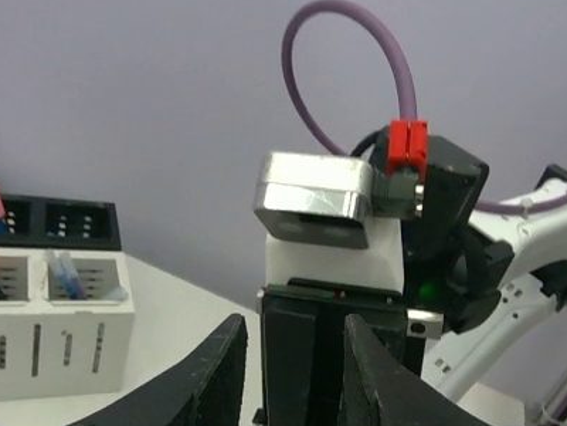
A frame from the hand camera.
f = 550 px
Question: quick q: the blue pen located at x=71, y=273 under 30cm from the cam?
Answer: no

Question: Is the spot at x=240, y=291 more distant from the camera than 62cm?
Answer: yes

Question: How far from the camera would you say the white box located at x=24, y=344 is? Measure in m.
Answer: ~0.572m

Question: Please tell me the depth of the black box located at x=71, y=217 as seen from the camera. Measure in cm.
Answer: ~74.0cm

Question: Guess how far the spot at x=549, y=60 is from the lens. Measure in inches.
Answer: ~25.0in

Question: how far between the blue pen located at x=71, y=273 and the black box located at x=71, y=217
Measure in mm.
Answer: ~128mm

